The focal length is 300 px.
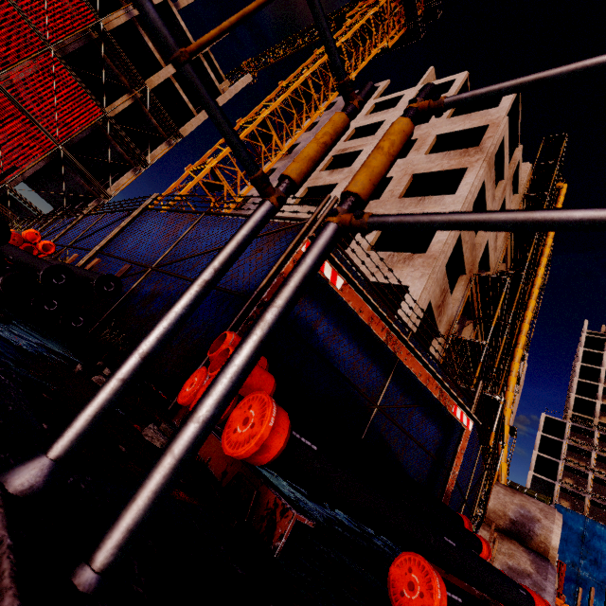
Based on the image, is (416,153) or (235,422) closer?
(235,422)

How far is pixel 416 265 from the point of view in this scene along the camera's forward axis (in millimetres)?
12719

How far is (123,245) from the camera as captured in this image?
5.04 m

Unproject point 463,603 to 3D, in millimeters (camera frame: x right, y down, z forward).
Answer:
(675, 1263, 1273)

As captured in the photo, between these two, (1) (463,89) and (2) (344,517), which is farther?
(1) (463,89)

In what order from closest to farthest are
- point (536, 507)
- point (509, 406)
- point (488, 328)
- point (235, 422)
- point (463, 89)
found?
point (235, 422), point (536, 507), point (509, 406), point (488, 328), point (463, 89)

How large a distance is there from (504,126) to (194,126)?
24770 mm

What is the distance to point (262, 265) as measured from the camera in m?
3.25

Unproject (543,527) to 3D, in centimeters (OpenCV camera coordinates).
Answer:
(505, 471, 635)

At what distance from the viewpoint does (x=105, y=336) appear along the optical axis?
3.24 metres

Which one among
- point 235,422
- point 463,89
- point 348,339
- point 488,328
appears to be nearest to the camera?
point 235,422

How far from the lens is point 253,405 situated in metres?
1.26

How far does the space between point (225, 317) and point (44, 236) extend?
368 inches

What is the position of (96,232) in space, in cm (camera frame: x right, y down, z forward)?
(-420, -143, 616)

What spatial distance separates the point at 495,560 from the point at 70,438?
8.33 m

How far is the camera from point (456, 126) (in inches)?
719

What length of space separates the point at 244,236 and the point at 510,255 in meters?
27.8

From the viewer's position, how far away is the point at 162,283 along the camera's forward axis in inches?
150

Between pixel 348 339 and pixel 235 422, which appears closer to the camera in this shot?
pixel 235 422

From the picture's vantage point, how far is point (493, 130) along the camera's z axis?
16.3 metres

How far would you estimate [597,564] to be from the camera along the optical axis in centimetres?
4591

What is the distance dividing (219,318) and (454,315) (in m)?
14.7

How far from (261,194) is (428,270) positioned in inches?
496
